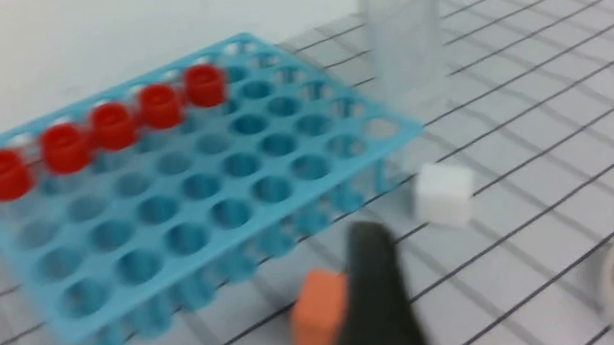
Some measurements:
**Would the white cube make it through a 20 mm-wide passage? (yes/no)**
no

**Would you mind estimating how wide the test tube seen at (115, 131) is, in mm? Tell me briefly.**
The real width of the test tube seen at (115, 131) is roughly 24 mm.

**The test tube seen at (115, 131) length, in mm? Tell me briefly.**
Physically, the test tube seen at (115, 131) is about 39 mm in length.

